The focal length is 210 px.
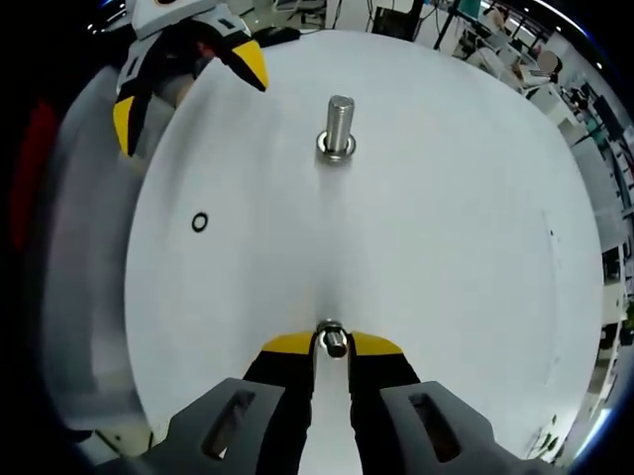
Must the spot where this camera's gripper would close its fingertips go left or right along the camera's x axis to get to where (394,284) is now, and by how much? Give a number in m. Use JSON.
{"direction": "right", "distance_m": 0.053}

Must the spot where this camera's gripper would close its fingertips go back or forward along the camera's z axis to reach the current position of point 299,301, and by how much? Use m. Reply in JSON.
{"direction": "forward", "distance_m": 0.031}

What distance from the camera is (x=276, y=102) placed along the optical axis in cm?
20.9

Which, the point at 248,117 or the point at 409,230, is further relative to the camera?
the point at 248,117

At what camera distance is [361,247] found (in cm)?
16.9

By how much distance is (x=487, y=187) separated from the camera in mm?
193

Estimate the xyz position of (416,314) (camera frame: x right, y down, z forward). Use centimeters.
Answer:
(7.7, 6.0, 15.7)

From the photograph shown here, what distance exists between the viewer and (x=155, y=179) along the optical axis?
0.181 m

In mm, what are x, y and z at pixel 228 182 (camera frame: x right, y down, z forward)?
(-91, -57, 180)

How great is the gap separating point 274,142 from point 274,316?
165mm

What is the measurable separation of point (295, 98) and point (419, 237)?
0.695 feet

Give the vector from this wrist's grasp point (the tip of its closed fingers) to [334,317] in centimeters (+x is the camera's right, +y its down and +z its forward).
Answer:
(0.4, -0.4, 2.9)

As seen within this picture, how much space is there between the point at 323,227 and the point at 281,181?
0.057m

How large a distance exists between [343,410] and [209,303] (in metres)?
0.145

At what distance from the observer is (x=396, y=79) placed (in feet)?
0.767

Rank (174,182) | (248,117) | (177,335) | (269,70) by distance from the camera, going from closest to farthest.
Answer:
(177,335) → (174,182) → (248,117) → (269,70)

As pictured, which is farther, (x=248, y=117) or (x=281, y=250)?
(x=248, y=117)

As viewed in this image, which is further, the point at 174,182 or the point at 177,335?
the point at 174,182

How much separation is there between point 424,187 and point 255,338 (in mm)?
205

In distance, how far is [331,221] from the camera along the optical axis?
0.569 ft

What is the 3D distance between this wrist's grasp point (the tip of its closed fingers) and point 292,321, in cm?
3.9

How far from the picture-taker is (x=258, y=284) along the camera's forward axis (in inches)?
6.25

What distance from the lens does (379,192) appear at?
18.2cm

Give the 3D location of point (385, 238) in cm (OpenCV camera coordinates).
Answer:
(5.2, -0.3, 17.1)

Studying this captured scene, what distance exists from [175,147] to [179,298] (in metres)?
0.180

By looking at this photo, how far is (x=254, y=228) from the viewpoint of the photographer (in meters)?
0.170

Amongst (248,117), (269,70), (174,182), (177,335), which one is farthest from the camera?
(269,70)
